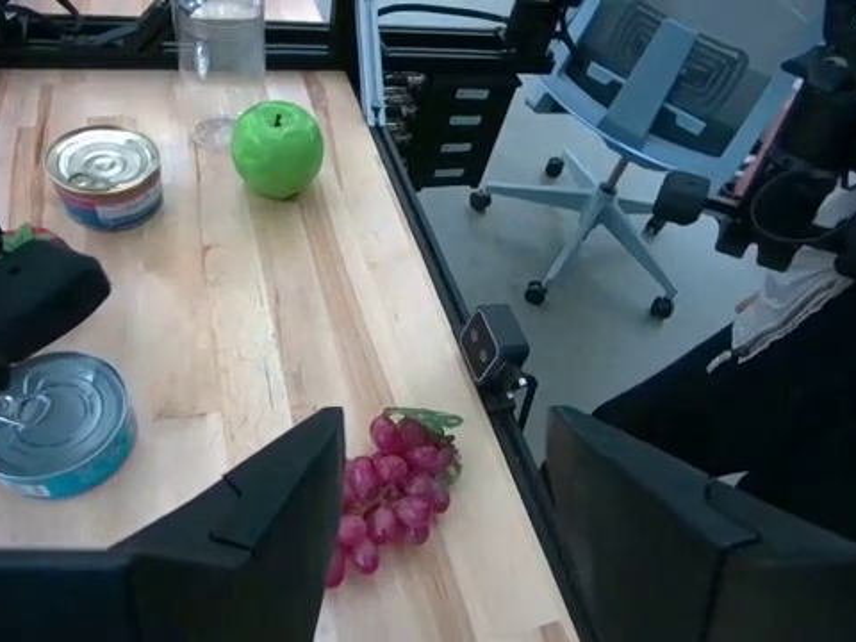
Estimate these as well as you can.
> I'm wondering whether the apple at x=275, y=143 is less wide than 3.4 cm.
No.
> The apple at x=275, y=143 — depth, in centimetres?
It's about 47.9 cm away.
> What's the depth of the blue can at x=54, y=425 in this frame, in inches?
Roughly 13.1 in from the viewpoint.
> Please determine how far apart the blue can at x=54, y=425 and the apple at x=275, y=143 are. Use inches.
Approximately 10.8 in.
